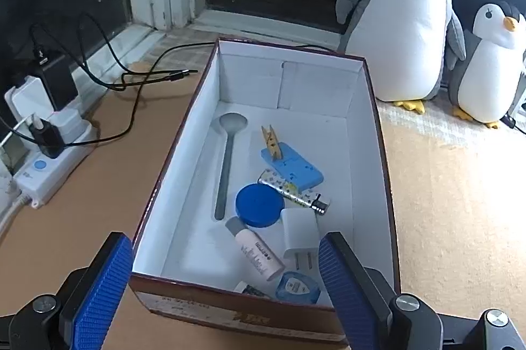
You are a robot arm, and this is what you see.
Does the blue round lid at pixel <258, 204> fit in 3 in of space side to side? Yes
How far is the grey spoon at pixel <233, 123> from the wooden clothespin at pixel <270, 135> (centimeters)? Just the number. 6
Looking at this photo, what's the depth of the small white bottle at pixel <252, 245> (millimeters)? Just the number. 303
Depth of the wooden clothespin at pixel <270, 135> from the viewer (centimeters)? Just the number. 40
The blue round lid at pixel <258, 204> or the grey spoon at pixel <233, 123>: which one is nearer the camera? blue round lid
